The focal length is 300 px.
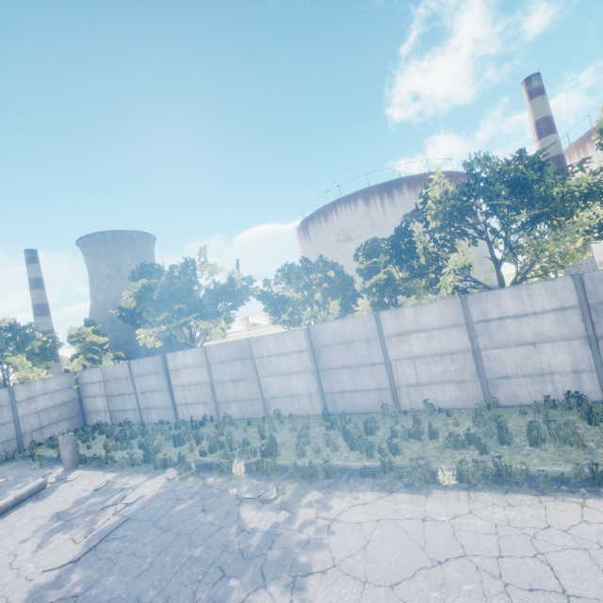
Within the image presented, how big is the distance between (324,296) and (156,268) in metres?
10.1

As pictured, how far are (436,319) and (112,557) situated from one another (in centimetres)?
1068

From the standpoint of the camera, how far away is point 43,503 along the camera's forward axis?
32.4ft

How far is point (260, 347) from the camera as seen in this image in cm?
1327

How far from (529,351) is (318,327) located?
275 inches

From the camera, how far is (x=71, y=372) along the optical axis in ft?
64.9

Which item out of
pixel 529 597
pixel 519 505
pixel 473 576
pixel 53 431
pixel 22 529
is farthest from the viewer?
pixel 53 431

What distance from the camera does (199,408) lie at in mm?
15375

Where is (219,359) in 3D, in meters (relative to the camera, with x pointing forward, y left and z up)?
(14.62, 4.00, -2.81)

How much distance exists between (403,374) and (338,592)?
7239 millimetres

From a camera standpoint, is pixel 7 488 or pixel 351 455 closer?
pixel 351 455

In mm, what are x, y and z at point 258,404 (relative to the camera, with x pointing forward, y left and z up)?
(13750, 1955, -4705)

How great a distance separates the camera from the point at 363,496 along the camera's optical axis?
266 inches

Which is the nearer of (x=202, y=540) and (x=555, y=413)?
(x=202, y=540)

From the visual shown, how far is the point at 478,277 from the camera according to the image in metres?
72.5

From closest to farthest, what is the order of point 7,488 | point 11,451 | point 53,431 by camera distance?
point 7,488 → point 11,451 → point 53,431

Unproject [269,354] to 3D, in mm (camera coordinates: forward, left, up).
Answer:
(13109, 1372, -2315)

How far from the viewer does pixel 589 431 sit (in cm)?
736

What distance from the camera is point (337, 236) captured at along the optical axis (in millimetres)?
77375

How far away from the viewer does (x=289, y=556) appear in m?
5.50

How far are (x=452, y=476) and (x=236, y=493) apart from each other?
537 cm

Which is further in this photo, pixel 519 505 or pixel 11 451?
pixel 11 451

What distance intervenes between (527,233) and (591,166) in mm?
85386
